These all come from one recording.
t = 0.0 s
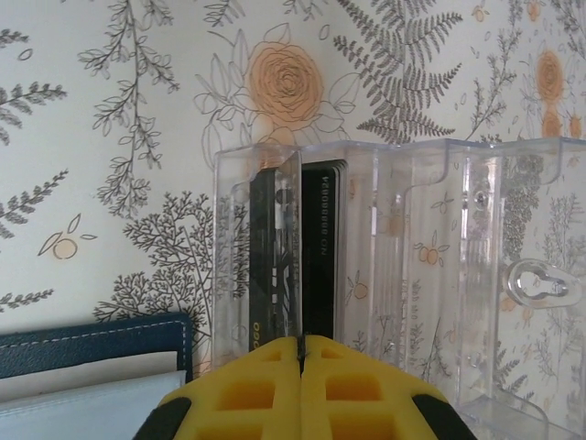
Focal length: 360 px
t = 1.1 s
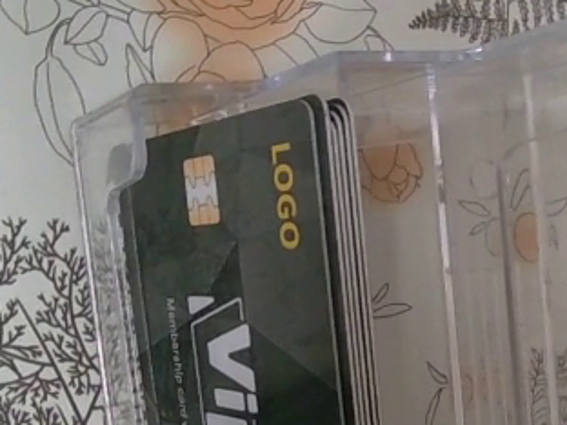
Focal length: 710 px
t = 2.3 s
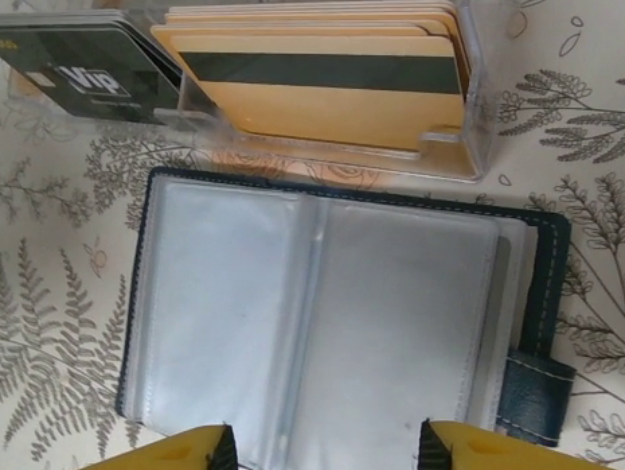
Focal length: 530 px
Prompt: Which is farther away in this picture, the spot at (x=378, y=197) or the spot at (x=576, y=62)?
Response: The spot at (x=378, y=197)

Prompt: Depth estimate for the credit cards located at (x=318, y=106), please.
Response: 0.156 m

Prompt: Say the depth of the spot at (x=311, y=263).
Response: 0.177 m

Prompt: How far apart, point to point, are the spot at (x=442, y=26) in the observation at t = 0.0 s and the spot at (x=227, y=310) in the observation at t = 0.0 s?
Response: 0.210 m

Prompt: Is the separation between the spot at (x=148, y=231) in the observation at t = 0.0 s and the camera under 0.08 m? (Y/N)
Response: N

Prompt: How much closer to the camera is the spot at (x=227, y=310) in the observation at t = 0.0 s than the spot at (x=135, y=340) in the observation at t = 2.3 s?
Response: 0.046 m

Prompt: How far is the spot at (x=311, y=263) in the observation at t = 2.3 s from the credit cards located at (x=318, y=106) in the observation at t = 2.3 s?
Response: 0.052 m

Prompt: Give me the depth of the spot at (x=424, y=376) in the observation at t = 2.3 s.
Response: 0.151 m

